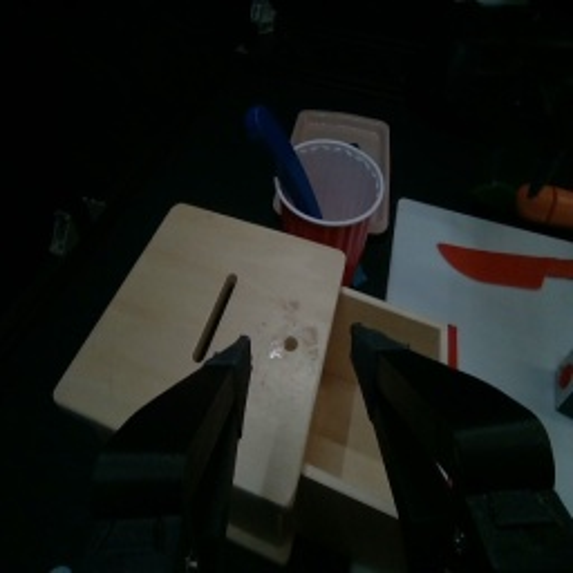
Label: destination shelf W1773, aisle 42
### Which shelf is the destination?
Shelf W1773

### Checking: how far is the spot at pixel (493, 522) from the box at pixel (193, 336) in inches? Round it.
7

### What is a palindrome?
A palindrome is a word or phrase that reads the same forwards and backwards, such as "level".

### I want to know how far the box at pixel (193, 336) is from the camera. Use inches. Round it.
8

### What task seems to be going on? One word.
Manipulation

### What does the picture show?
A gripper is positioned over a wooden box and a slotted wooden panel on a dark surface, with a cup and a knife-shaped item nearby.

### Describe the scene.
Two dark gripper fingers reach over a light wooden box and a flat wooden piece with a slot and a round hole. Behind them is a red cup with a white rim and a blue handle sticking out of it. To the right, an orange-red knife shape lies on a white board, and the surroundings are very dark.

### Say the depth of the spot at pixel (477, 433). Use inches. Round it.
3

